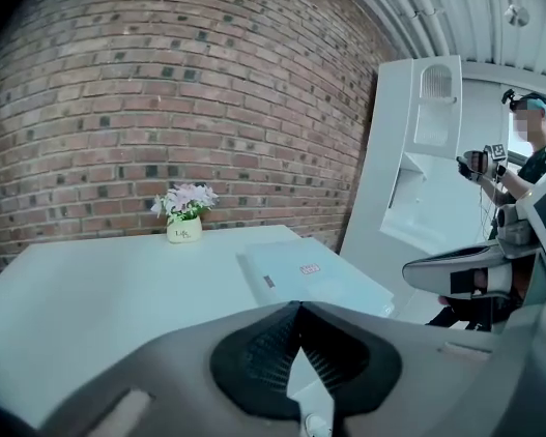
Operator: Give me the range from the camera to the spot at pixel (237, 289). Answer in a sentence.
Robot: Looking through the camera, the spot at pixel (237, 289) is about 0.349m away.
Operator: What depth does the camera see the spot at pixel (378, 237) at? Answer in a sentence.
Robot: The spot at pixel (378, 237) is at a depth of 0.838m.
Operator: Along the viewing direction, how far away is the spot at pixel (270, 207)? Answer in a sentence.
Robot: Looking through the camera, the spot at pixel (270, 207) is about 0.767m away.
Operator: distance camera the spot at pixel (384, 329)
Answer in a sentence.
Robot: The camera sees the spot at pixel (384, 329) at a depth of 0.051m.
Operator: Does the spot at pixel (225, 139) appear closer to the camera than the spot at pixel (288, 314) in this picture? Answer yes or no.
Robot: No
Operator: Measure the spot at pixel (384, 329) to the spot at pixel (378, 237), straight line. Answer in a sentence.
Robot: In the real scene, the spot at pixel (384, 329) and the spot at pixel (378, 237) are separated by 0.997m, point to point.
